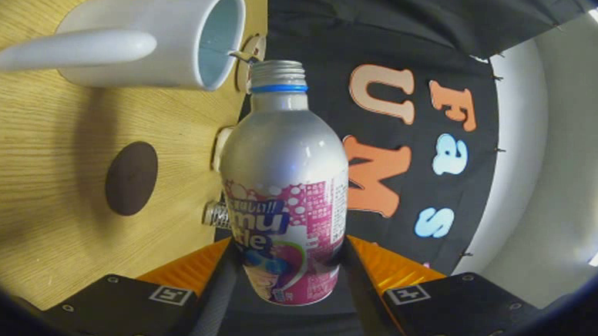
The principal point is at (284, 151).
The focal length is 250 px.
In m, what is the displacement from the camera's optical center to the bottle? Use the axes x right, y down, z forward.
-0.001, 0.005, 0.102
